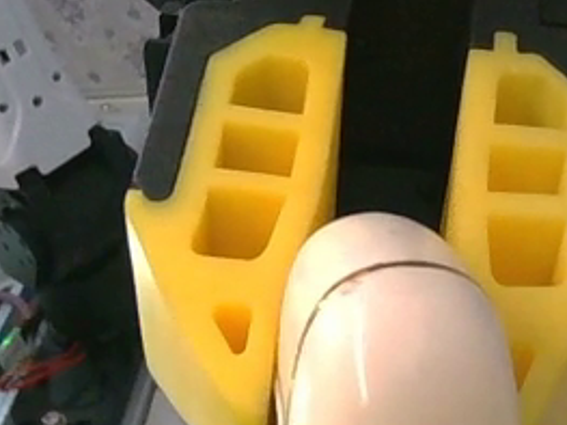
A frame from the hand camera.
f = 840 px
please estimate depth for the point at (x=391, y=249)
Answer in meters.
It's roughly 0.088 m from the lens.
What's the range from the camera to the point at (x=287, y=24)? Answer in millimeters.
Around 129 mm.
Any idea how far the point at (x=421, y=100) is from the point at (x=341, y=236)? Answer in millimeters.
Close to 70 mm.
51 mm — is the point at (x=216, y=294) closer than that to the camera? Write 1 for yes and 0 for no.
0
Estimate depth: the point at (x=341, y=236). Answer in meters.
Looks like 0.093 m.
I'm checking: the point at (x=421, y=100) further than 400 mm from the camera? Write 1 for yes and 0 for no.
0
